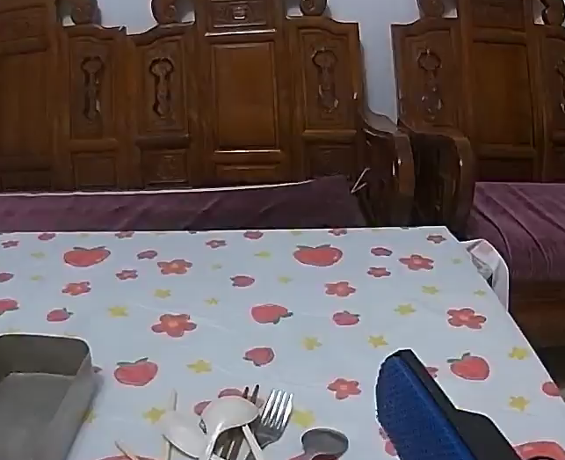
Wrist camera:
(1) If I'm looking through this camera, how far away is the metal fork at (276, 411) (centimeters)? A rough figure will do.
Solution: The metal fork at (276, 411) sits about 53 cm away.
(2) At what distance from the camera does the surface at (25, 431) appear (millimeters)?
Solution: Roughly 472 mm from the viewpoint.
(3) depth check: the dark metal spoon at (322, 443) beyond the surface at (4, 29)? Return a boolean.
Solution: False
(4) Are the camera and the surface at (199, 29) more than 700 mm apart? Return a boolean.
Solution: True
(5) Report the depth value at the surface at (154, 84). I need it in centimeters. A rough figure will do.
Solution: Around 155 cm.
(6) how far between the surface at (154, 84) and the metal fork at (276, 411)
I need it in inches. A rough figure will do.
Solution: Roughly 49 in.
